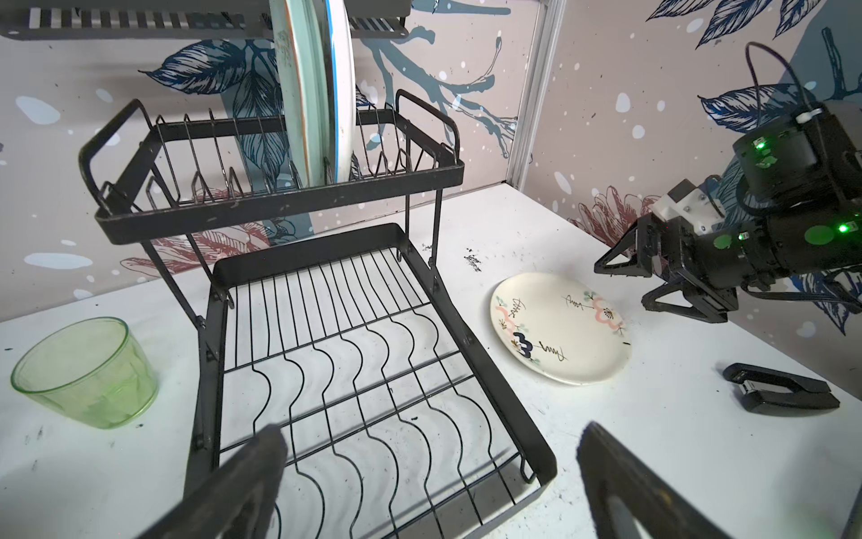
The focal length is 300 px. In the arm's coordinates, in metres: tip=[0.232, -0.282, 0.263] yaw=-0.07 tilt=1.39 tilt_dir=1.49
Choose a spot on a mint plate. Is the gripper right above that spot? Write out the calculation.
Mint plate: pixel (299, 93)
Going straight down, the gripper lands: below the picture
Error right in the picture ≈ -0.086 m
Error up in the picture ≈ 0.176 m
Picture right, in the arm's axes = (cos(yaw), sin(yaw)) = (cos(-0.07), sin(-0.07)) = (0.998, -0.070)
Picture up, in the arm's axes = (-sin(yaw), cos(yaw)) = (0.070, 0.998)
Move = error right × picture right + error up × picture up = -0.086 × (0.998, -0.070) + 0.176 × (0.070, 0.998) = (-0.074, 0.182) m
Target = tip + move = (0.232, -0.282) + (-0.074, 0.182) = (0.158, -0.100) m
Distance to move = √((-0.074)² + 0.182²) = 0.196 m
Lined up (within 0.02 m)? 0.196 ≥ 0.02, so no
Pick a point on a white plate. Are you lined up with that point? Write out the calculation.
White plate: pixel (340, 93)
Going straight down, the gripper lands: below the picture
Error right in the picture ≈ -0.060 m
Error up in the picture ≈ 0.181 m
Picture right, in the arm's axes = (cos(yaw), sin(yaw)) = (cos(-0.07), sin(-0.07)) = (0.998, -0.070)
Picture up, in the arm's axes = (-sin(yaw), cos(yaw)) = (0.070, 0.998)
Move = error right × picture right + error up × picture up = -0.060 × (0.998, -0.070) + 0.181 × (0.070, 0.998) = (-0.047, 0.185) m
Target = tip + move = (0.232, -0.282) + (-0.047, 0.185) = (0.185, -0.097) m
Distance to move = √((-0.047)² + 0.185²) = 0.191 m
Lined up (within 0.02 m)? 0.191 ≥ 0.02, so no
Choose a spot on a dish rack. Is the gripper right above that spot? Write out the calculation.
Dish rack: pixel (279, 205)
Going straight down, the gripper lands: below the picture
Error right in the picture ≈ -0.106 m
Error up in the picture ≈ 0.157 m
Picture right, in the arm's axes = (cos(yaw), sin(yaw)) = (cos(-0.07), sin(-0.07)) = (0.998, -0.070)
Picture up, in the arm's axes = (-sin(yaw), cos(yaw)) = (0.070, 0.998)
Move = error right × picture right + error up × picture up = -0.106 × (0.998, -0.070) + 0.157 × (0.070, 0.998) = (-0.095, 0.164) m
Target = tip + move = (0.232, -0.282) + (-0.095, 0.164) = (0.137, -0.118) m
Distance to move = √((-0.095)² + 0.164²) = 0.190 m
Lined up (within 0.02 m)? 0.190 ≥ 0.02, so no
